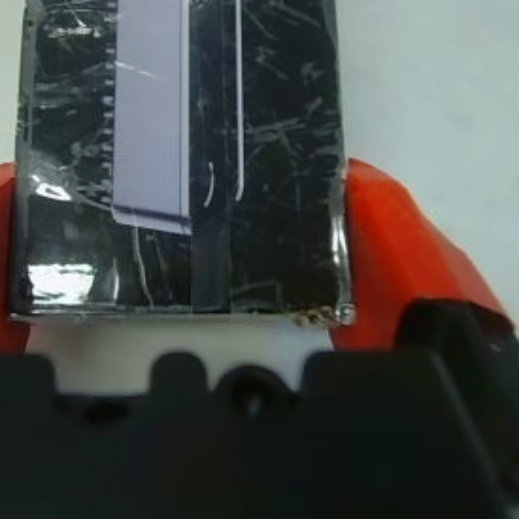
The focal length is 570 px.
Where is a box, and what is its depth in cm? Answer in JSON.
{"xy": [182, 131], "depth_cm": 10.8}
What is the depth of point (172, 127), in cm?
10.8
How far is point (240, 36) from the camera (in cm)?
11.2
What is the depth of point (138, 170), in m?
0.107
